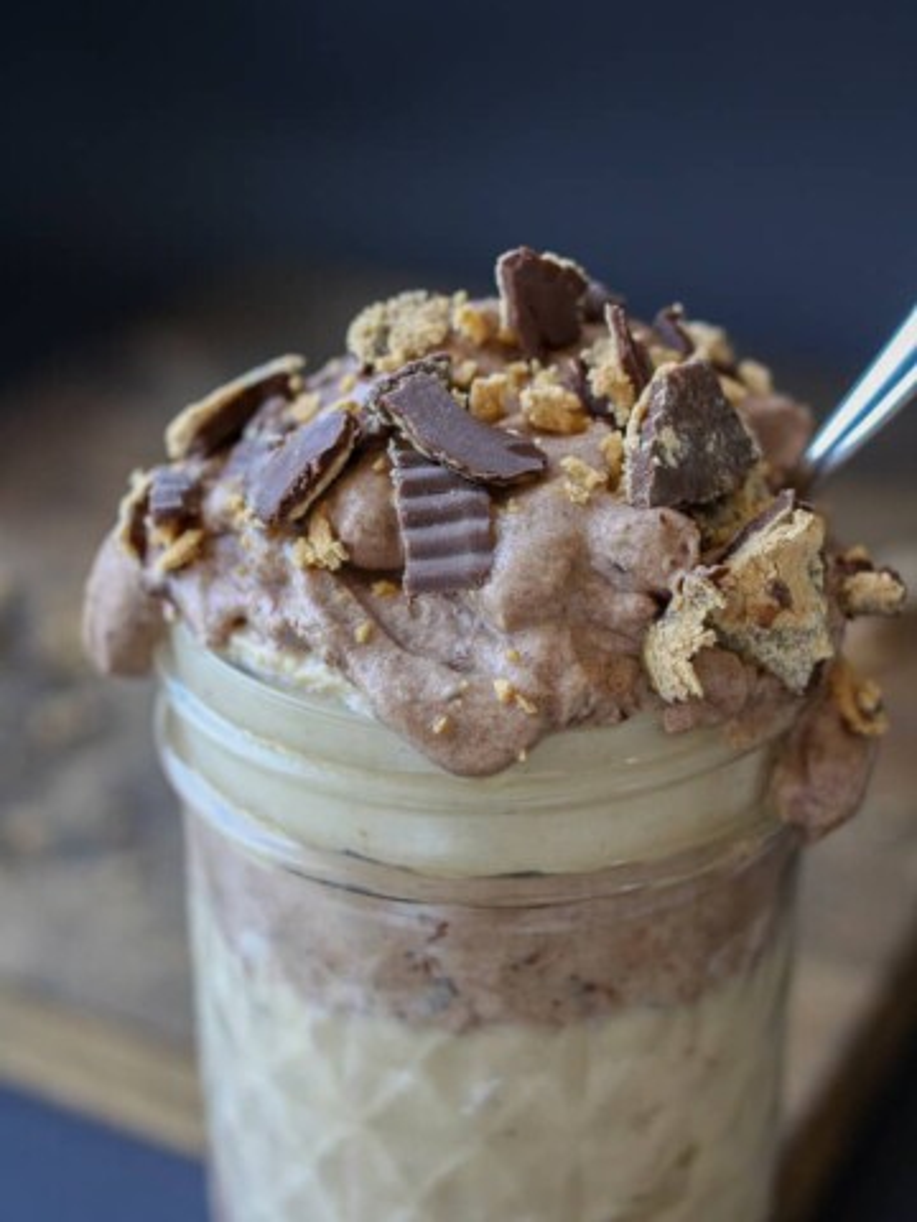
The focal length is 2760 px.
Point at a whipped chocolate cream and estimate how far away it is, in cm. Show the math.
Position in the image: (538, 553)
Endpoints: (133, 484), (897, 591)
Size in pixels = sqrt((897 - 133)^2 + (591 - 484)^2) = 771 px
Actual size ≈ 8.4 cm
Depth = focal length * actual size / size in pixels = 2760 * 8.4 / 771 = 30.1 cm
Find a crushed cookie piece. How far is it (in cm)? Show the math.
Position in the image: (778, 594)
Endpoints: (778, 497), (793, 691)
Size in pixels = sqrt((793 - 778)^2 + (691 - 497)^2) = 195 px
Actual size ≈ 2.1 cm
Depth = focal length * actual size / size in pixels = 2760 * 2.1 / 195 = 29.7 cm
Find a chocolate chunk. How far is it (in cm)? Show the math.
Position in the image: (454, 428)
Endpoints: (383, 383), (531, 477)
Size in pixels = sqrt((531 - 383)^2 + (477 - 383)^2) = 175 px
Actual size ≈ 1.9 cm
Depth = focal length * actual size / size in pixels = 2760 * 1.9 / 175 = 30.0 cm
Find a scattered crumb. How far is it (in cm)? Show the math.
Position in the image: (681, 637)
Endpoints: (663, 698), (701, 574)
Size in pixels = sqrt((701 - 663)^2 + (698 - 574)^2) = 130 px
Actual size ≈ 1.4 cm
Depth = focal length * actual size / size in pixels = 2760 * 1.4 / 130 = 29.7 cm
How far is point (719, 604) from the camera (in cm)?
29.0
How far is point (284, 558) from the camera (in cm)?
30.6
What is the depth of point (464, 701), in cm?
29.4
